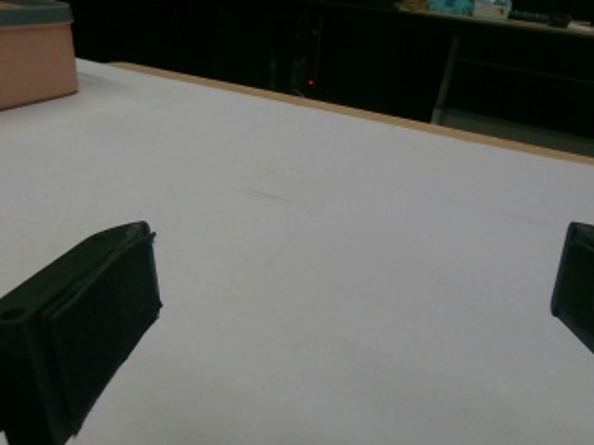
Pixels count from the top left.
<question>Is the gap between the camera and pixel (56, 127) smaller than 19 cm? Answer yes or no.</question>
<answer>no</answer>
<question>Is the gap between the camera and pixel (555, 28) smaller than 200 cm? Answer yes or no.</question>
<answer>yes</answer>
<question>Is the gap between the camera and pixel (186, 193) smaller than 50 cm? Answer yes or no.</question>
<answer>yes</answer>
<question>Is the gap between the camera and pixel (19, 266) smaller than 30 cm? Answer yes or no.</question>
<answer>yes</answer>
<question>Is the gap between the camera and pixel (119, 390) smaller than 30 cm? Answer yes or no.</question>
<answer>yes</answer>
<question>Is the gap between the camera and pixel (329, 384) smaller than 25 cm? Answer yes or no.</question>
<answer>yes</answer>
